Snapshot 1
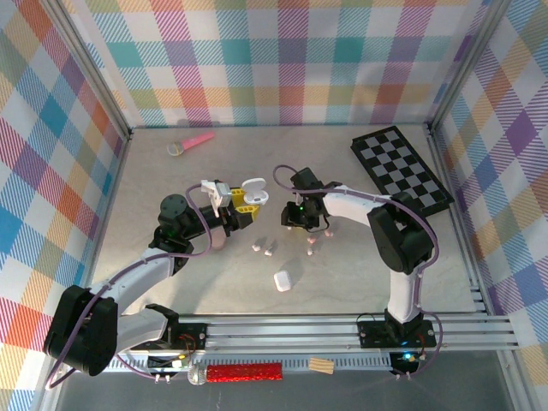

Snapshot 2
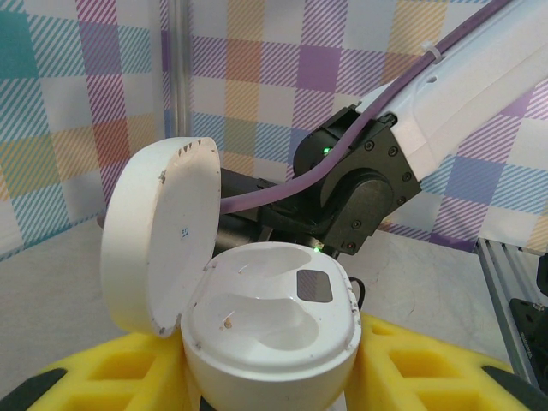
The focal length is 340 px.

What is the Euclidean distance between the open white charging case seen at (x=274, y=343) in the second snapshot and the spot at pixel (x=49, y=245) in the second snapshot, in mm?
approximately 612 mm

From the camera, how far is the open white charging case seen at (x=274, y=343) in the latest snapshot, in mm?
approximately 63 mm

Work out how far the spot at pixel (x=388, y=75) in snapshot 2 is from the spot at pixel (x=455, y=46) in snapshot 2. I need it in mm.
approximately 485 mm

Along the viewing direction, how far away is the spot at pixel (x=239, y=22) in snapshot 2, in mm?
approximately 736 mm

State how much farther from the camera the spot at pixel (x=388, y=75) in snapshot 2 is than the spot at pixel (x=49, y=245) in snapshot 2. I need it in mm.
approximately 114 mm

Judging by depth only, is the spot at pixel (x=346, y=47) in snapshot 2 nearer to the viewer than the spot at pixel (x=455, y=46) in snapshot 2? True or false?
false

